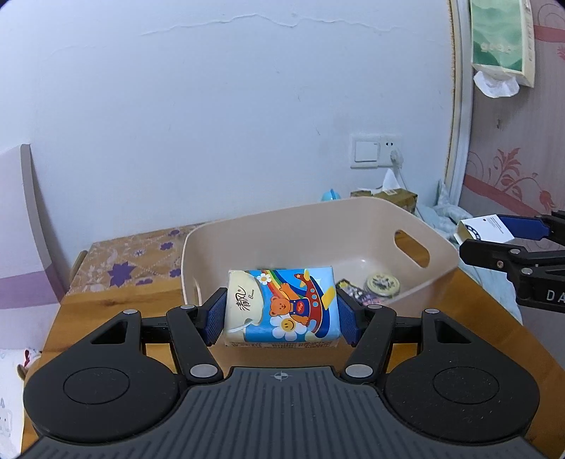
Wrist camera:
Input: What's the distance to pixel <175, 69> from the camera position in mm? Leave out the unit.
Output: 425
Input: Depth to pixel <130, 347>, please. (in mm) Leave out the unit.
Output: 64
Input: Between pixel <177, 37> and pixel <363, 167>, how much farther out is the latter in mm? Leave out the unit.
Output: 261
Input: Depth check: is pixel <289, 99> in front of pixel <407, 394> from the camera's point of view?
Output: No.
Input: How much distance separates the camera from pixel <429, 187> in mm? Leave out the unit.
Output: 755
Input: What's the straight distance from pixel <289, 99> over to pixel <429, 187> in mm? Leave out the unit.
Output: 540
